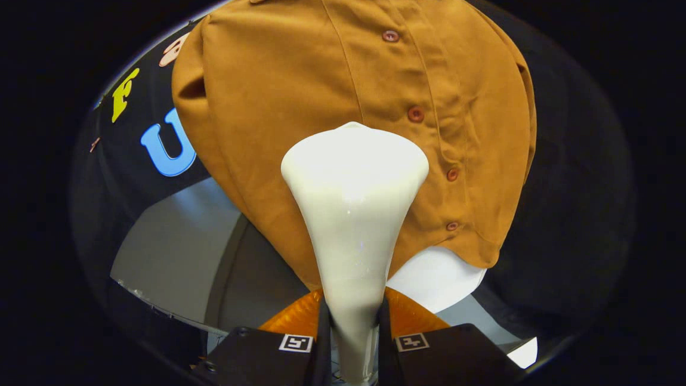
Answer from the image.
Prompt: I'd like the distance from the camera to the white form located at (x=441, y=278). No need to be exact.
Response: roughly 28 cm

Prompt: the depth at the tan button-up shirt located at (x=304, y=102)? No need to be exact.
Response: roughly 15 cm

